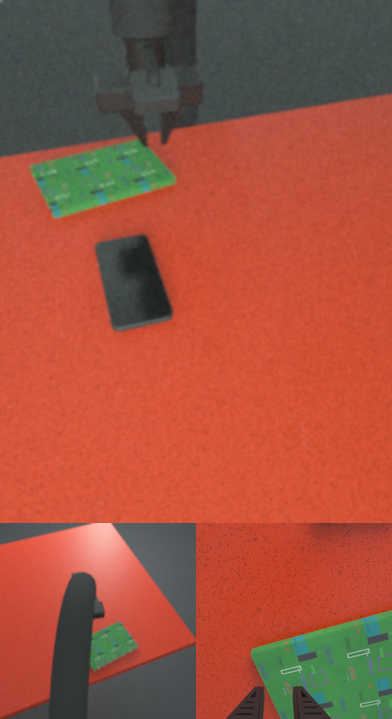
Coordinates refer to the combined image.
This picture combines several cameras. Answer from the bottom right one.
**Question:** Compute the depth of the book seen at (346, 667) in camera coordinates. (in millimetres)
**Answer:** Looks like 231mm.

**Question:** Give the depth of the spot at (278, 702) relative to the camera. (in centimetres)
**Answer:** About 25.1cm from the camera.

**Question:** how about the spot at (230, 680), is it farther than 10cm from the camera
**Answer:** Yes

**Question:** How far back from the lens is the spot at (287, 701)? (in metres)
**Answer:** Around 0.250m.

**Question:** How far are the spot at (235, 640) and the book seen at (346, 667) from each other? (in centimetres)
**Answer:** It comes to 11.8cm.

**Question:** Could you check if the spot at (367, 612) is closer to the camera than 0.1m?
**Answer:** No

